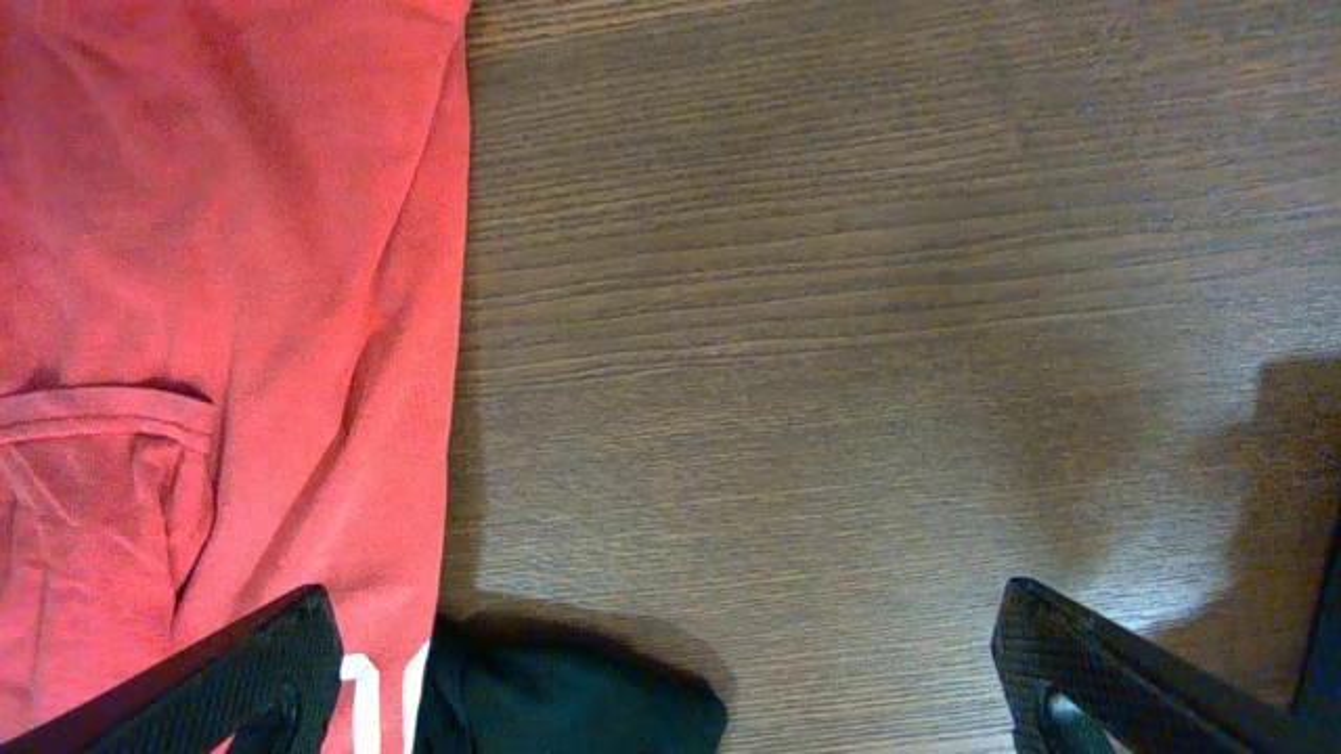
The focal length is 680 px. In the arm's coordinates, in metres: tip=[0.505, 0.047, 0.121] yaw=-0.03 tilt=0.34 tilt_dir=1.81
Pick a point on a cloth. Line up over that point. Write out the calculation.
Cloth: at (537, 690)
Going straight down, the gripper lands at: (705, 432)
Error right in the picture ≈ -0.052 m
Error up in the picture ≈ -0.086 m
Picture right, in the arm's axes = (cos(yaw), sin(yaw)) = (cos(-0.03), sin(-0.03)) = (1.000, -0.030)
Picture up, in the arm's axes = (-sin(yaw), cos(yaw)) = (0.030, 1.000)
Move = error right · picture right + error up · picture up = -0.052 · (1.000, -0.030) + (-0.086) · (0.030, 1.000) = (-0.055, -0.084) m
New position = tip + move = (0.505, 0.047) + (-0.055, -0.084) = (0.450, -0.037) m
Length of the move = √((-0.055)² + (-0.084)²) = 0.100 m
Already lined up (within 0.02 m)? 0.100 ≥ 0.02, so no
